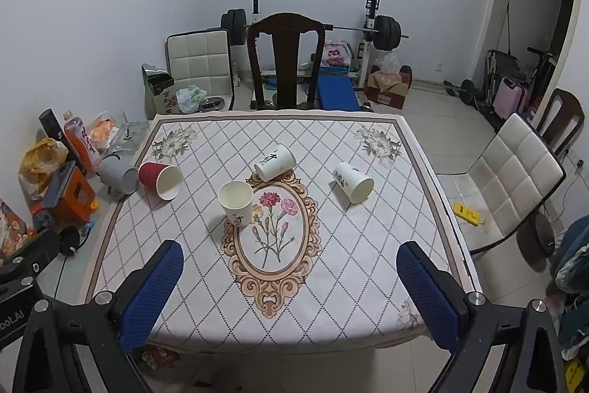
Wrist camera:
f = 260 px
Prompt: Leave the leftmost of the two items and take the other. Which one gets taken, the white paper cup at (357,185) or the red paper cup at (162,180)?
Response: the white paper cup

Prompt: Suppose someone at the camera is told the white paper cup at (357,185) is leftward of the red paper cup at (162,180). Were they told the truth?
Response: no

